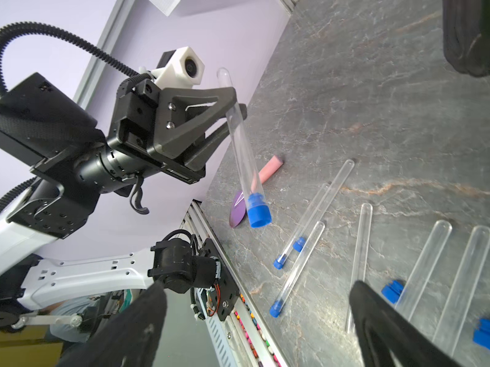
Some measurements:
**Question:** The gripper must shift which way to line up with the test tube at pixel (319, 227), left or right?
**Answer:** right

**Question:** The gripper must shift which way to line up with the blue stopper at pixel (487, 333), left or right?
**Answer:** right

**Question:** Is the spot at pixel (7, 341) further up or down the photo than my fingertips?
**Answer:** down

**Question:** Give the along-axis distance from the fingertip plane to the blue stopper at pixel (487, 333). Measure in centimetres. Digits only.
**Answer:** 4.0

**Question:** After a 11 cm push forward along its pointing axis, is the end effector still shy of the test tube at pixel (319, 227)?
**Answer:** yes

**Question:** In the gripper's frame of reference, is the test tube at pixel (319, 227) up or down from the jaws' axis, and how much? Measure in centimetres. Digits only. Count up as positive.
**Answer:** -12.2

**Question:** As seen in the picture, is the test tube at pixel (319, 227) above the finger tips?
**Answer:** yes

